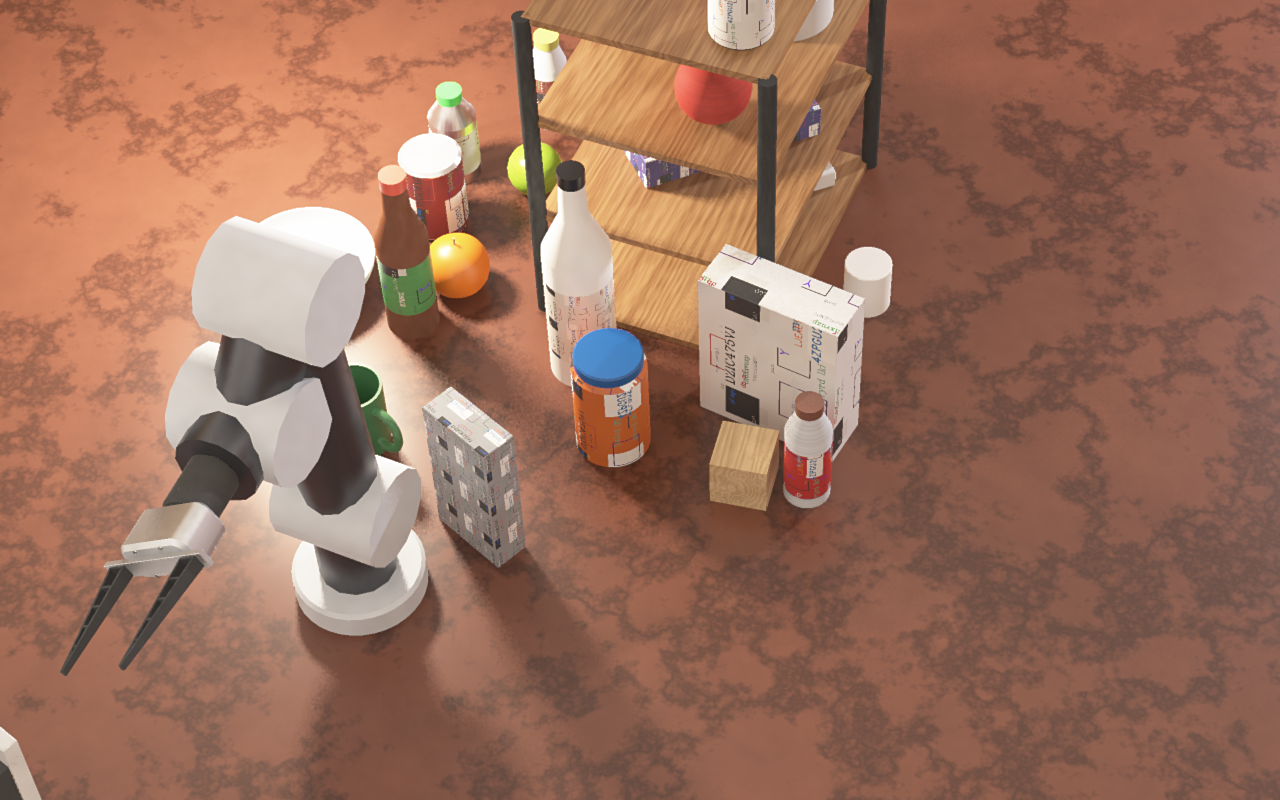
Judge whether the point at (906,80) lies more than 5 m away from the camera.
Answer:
no
Work out how far the point at (498,526) is from the camera's viewpoint. Use a full sentence.
Answer:
The camera sees the point at (498,526) at a depth of 2.51 m.
How far are the jar at (610,397) and the bottle at (807,452) from each other? Use a full sentence.
Answer:
The distance of the jar at (610,397) from the bottle at (807,452) is about 0.21 m.
Please determine how far apart the point at (875,38) and the point at (723,400) are. Use a full sentence.
Answer:
distance from the point at (875,38) to the point at (723,400) is roughly 0.46 m
Straight-line distance, the point at (13,758) to the point at (906,80)? Use a full sentence.
Answer:
The segment joining the point at (13,758) and the point at (906,80) has a length of 1.68 m.
